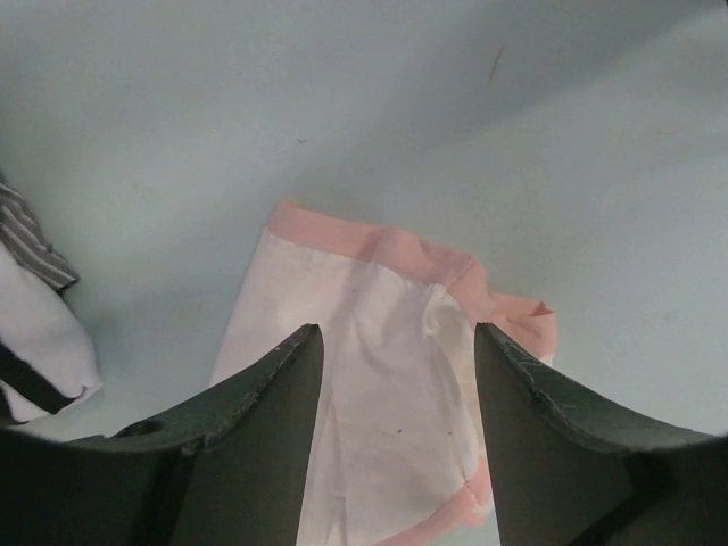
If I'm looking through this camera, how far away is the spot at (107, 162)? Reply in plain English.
11.4 inches or so.
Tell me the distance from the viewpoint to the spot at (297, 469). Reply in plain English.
Around 4.6 inches.
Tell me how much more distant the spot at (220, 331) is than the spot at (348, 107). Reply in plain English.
Close to 1.4 inches.
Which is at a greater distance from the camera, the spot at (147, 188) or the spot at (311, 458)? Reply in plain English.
That would be the spot at (147, 188).
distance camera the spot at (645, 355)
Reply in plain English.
Roughly 6.8 inches.
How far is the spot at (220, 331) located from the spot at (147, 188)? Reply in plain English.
Somewhere around 3.6 inches.
